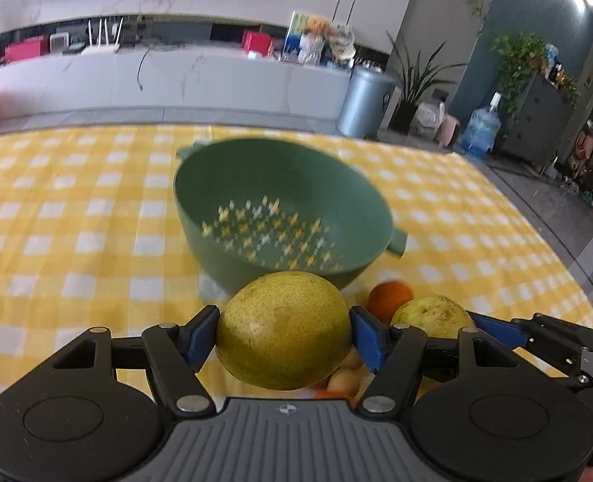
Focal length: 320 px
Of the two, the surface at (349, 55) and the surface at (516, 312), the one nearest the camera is the surface at (516, 312).
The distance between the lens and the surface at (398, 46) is 179 cm.
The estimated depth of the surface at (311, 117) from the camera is 176 cm.
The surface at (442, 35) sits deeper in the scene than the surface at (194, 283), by 152 cm.
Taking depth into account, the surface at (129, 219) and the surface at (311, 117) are 164 cm apart.
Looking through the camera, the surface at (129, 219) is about 30 cm away.
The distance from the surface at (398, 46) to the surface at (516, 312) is 206 cm.
